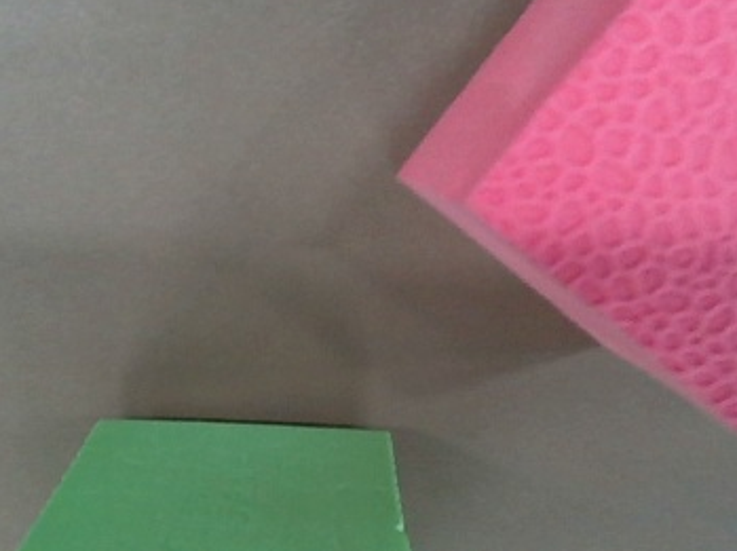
Estimate, in the real 3D scene, the distance from the red block located at (710,155) to point (594,328). Report lengths in centimeters.
approx. 3.5 cm
Please report the distance between the lens and the red block located at (710,155). Report lengths in centimeters.
approx. 11.2 cm
Distance from point (51,203) to point (201,43), in centimeters?
approx. 4.4 cm
What's the camera-distance offset of point (201,43) beyond point (594,328), in centimeters?
approx. 2.5 cm
